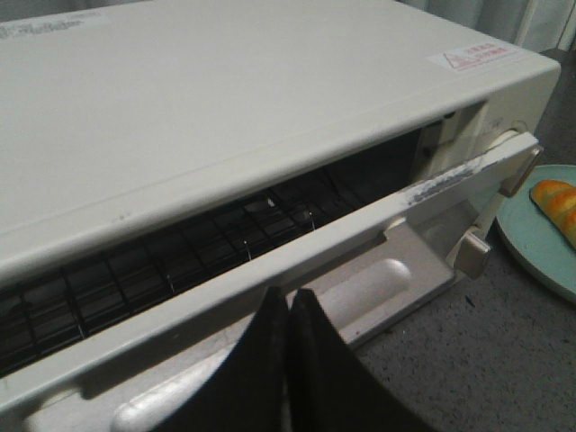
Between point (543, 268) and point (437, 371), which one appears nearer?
point (437, 371)

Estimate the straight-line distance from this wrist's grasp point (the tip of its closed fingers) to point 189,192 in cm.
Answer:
5.1

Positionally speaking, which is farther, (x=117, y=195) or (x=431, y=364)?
(x=431, y=364)

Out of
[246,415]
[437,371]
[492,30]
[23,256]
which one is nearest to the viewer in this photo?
[246,415]

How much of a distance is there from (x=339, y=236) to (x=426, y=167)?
88mm

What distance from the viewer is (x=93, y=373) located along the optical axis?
13.0 cm

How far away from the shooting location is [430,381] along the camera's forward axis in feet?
0.980

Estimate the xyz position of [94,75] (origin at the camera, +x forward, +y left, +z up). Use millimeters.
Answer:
(198, 86, 54)

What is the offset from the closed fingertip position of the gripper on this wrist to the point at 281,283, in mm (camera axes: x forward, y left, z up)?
(48, 2, 2)

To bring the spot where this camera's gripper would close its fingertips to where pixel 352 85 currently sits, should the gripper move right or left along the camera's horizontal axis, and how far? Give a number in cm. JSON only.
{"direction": "right", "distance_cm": 2.9}

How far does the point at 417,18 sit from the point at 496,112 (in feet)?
0.295

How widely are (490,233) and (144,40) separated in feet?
1.121

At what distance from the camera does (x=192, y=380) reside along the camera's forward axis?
152 mm

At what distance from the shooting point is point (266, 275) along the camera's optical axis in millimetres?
158

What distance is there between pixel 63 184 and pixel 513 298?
1.128 ft

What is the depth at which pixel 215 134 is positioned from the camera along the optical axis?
16.4cm

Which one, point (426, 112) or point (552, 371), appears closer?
point (426, 112)

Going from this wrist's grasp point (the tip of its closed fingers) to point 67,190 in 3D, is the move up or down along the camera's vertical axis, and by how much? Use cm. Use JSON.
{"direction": "up", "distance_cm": 3.5}

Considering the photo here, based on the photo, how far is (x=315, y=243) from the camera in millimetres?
173

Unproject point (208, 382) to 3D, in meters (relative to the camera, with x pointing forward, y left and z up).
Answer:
(0.072, 0.013, -0.030)

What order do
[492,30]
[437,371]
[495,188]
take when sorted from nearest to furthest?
1. [495,188]
2. [437,371]
3. [492,30]

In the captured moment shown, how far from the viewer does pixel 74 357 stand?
0.424ft

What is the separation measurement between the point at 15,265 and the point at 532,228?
16.66 inches

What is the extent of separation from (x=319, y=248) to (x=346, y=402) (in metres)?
0.105

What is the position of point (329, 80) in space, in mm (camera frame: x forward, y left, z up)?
(202, -19, 54)

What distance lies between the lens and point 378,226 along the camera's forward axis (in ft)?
0.615

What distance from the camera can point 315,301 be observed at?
0.344 ft
